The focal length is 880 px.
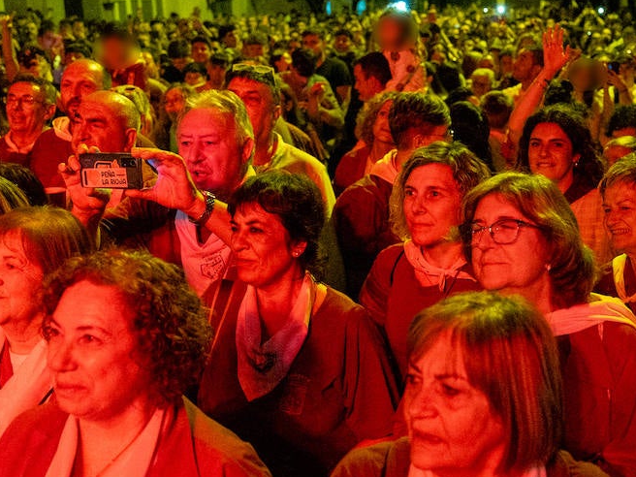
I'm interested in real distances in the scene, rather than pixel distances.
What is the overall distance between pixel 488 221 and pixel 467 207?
0.43 feet

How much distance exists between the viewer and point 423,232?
11.5 feet

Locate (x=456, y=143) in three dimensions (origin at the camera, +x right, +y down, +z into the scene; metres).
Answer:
(0.58, -0.39, 3.64)

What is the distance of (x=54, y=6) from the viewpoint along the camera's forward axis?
1875cm

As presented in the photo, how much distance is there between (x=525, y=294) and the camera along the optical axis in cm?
270

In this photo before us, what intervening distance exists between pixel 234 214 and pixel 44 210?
0.64 m

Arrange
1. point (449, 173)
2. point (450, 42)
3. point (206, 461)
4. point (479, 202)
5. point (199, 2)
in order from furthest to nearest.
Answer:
point (199, 2) > point (450, 42) > point (449, 173) > point (479, 202) > point (206, 461)

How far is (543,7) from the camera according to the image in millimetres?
25422

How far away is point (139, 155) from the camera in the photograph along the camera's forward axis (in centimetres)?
347

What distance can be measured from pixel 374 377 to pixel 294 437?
1.10ft

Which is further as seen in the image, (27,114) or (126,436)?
(27,114)

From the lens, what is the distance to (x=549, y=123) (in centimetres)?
447

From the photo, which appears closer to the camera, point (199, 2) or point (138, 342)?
point (138, 342)

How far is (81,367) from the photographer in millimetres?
2254

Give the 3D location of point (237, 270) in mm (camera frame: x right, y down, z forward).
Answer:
(-299, 120, 3329)

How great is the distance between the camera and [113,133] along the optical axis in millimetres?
4649

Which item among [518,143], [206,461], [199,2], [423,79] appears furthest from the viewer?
[199,2]

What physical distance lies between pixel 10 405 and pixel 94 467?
606 mm

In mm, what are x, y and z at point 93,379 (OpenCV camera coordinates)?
(-551, 347, 2232)

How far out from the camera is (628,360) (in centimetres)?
248

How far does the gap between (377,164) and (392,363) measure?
5.69ft

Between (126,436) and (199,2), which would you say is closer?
(126,436)

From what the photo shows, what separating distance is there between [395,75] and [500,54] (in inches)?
148
